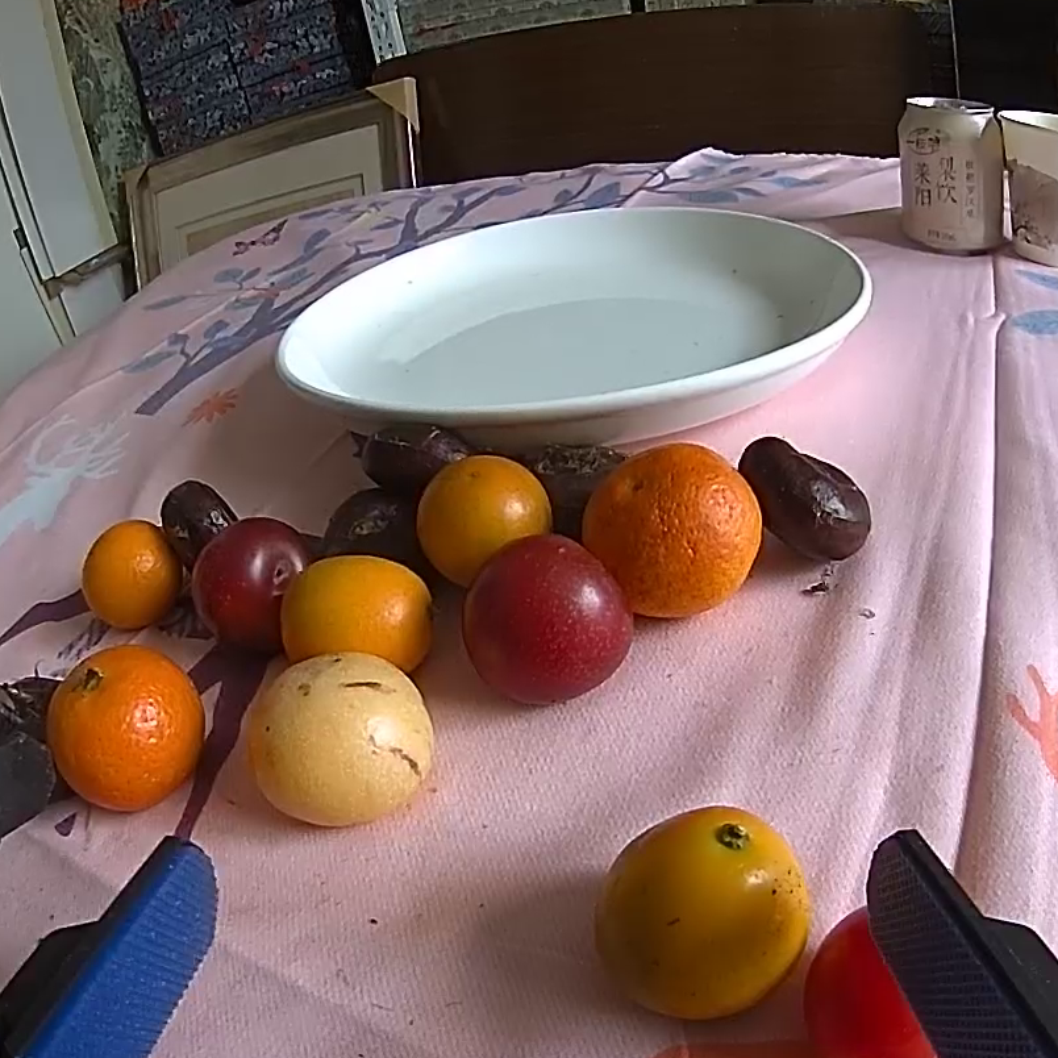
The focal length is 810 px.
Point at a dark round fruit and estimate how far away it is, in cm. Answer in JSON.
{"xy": [245, 569], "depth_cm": 21.7}
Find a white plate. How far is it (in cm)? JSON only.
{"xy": [580, 325], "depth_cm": 36.1}
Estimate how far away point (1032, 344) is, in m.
0.293
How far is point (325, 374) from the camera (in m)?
0.334
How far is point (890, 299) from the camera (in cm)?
35.2
